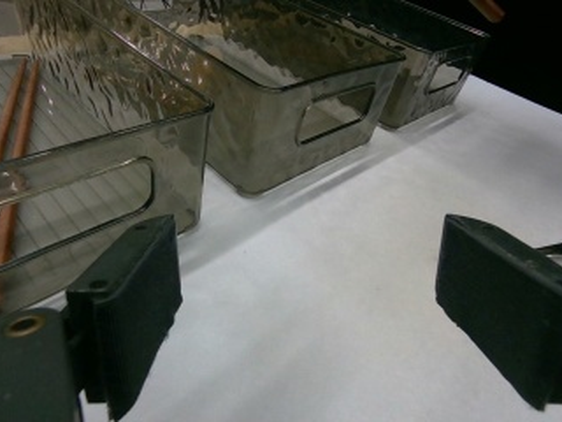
**Question:** How far are pixel column 422, row 361 and pixel column 248, row 218 from each other, in centimeters? Format: JSON
**Answer:** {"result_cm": 12.3}

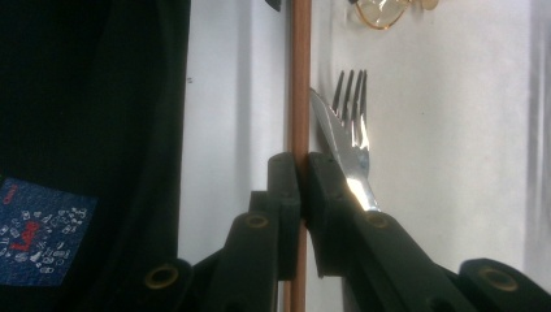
**Question:** How far are pixel column 454, row 156 and pixel column 386, row 216 from each other, in centimeters? Format: JSON
**Answer:** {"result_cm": 13.2}

